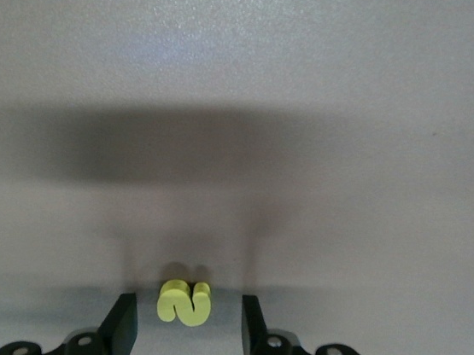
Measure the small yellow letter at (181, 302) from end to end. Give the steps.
Real size ~ 2.4 cm
Edges: (158, 300), (210, 306)
Apparent size = sqrt((210 - 158)**2 + (306 - 300)**2) = 52 px
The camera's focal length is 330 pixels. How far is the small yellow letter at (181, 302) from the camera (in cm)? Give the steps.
Distance = focal length * real size / apparent size = 330 * 2.4 / 52 = 15.2 cm
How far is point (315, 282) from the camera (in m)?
0.156
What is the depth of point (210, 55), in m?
0.124
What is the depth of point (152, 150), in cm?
13.5
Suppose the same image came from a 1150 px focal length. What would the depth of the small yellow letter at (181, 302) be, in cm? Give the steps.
Distance = focal length * real size / apparent size = 1150 * 2.4 / 52 = 53.1 cm
